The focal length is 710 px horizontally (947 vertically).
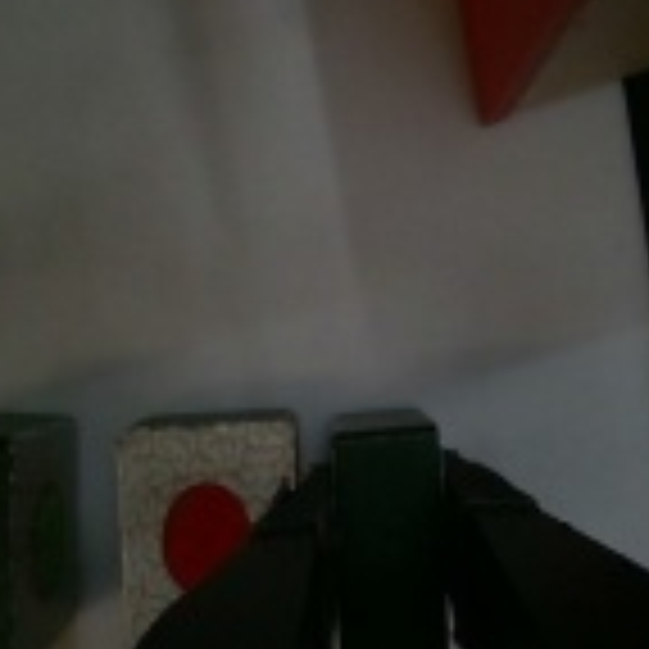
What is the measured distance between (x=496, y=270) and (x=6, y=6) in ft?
0.358

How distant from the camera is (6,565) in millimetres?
124

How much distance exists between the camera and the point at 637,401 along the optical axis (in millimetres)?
154

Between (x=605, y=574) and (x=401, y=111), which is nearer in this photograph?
(x=605, y=574)

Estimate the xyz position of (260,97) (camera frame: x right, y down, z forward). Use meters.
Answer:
(-0.013, -0.035, 0.152)

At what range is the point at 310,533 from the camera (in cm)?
10.8

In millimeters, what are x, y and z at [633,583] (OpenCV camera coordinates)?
(39, 24, 86)

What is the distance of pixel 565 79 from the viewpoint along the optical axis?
135 mm

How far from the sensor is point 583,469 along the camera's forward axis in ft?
0.506

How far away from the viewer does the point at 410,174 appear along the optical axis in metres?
0.153

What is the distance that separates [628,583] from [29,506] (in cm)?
10.4

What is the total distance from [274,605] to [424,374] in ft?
0.239

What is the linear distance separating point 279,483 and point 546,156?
77mm

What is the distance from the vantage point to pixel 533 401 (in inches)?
6.06

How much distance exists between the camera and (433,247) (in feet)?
0.503

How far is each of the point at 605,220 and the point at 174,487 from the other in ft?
0.329

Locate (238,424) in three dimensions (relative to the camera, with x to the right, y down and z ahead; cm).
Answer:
(-1.7, 1.5, 13.9)

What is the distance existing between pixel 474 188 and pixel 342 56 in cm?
3.5

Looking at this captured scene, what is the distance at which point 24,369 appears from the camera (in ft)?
0.498

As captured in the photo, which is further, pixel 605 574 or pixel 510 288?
pixel 510 288
